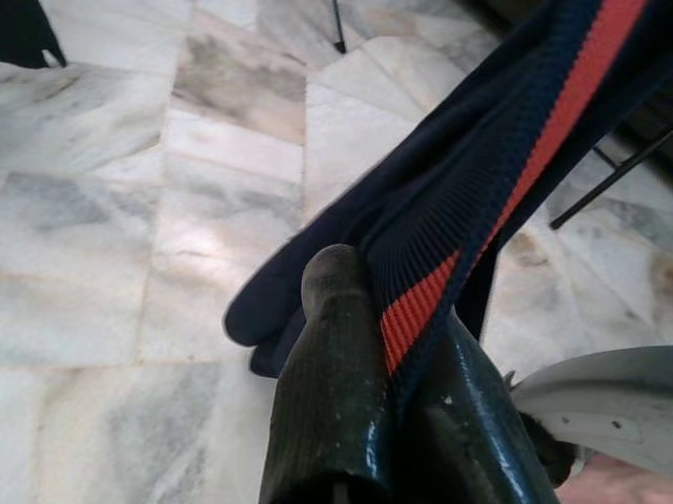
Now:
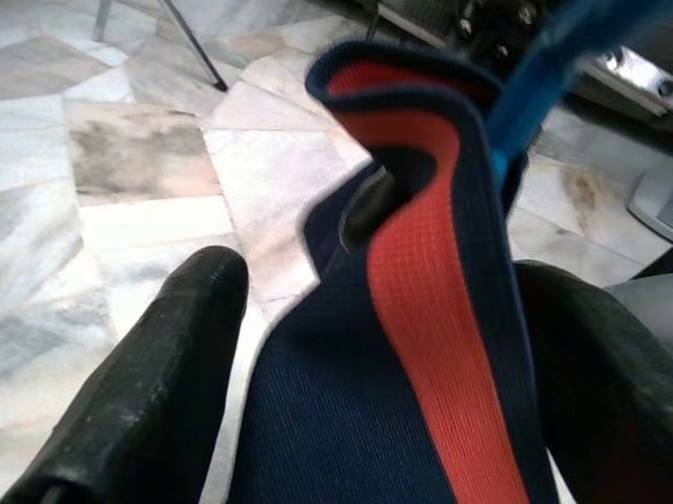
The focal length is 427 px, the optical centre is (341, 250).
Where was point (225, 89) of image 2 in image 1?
[343, 52]
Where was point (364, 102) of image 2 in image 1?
moved
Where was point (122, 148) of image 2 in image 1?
[228, 69]
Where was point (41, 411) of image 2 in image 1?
[62, 274]
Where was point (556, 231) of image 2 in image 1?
[625, 312]
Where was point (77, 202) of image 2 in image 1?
[168, 101]
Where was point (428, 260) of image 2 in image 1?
moved
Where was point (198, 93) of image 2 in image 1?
[316, 46]
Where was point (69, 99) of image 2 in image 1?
[199, 9]
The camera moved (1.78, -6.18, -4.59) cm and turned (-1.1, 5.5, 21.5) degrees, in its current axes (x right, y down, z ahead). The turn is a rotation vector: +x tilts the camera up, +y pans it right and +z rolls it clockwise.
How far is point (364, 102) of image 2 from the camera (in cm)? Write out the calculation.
In image 1: it moved, so can't triangulate
Depth by eye ≈ 7.7 cm
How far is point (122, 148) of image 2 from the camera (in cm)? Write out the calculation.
In image 1: (228, 69)
Lens distortion: small
Without the rotation = (228, 69) rotated by (1.1, -5.5, -21.5) degrees = (119, 117)
Disparity in y = 117 − 148 = -31 px
Pixels from centre = 117 − 250 = -133 px
Depth = (focal length × move down − pixels from centre × move ahead) ÷ disparity = (427 × (-6.18) − (-133) × (-4.59)) ÷ (-31) = (-2638.86 − 610.47) ÷ (-31) = -3249.33 ÷ (-31) = 104.8 cm
